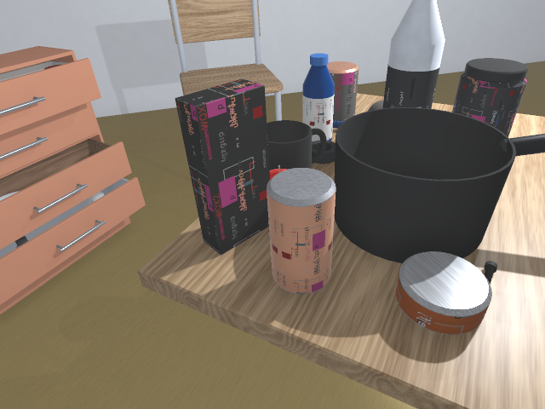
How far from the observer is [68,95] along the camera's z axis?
3.796 feet

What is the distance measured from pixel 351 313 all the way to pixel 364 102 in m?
0.615

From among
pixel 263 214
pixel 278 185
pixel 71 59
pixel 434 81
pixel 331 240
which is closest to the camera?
pixel 278 185

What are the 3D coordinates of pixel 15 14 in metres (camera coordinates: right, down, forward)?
(-1.536, -1.134, 2.261)

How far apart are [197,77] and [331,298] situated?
5.350 ft

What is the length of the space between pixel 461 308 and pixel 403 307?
0.055m

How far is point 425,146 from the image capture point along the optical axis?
53.7cm

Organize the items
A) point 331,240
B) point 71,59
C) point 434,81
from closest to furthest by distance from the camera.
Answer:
point 331,240 < point 434,81 < point 71,59

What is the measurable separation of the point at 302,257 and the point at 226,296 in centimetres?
9.9

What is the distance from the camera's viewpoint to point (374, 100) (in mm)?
874

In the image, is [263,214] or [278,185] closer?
[278,185]

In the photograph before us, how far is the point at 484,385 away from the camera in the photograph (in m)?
0.307

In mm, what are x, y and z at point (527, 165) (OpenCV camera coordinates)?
(415, -63, 595)

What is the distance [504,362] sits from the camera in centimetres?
32.2

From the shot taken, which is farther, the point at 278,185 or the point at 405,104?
the point at 405,104

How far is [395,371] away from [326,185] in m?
0.175

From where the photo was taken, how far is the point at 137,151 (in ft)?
7.252

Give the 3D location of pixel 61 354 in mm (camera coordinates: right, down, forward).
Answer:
(-621, 440, 1110)

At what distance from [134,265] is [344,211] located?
45.29 inches

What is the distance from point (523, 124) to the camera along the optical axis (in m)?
0.724

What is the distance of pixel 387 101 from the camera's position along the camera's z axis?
0.588 meters

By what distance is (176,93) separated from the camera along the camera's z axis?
8.990 ft

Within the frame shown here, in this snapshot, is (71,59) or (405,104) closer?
(405,104)
